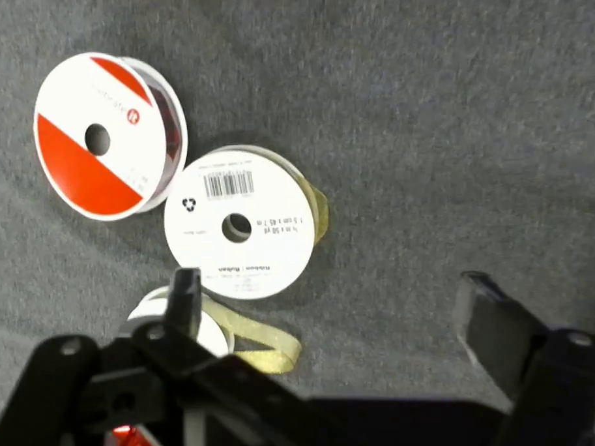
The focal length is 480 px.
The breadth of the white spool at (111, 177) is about 9.7 centimetres.
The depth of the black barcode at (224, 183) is 29.7 centimetres.
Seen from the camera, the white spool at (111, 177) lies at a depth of 29.8 centimetres.
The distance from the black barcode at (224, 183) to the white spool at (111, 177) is 7.1 centimetres.
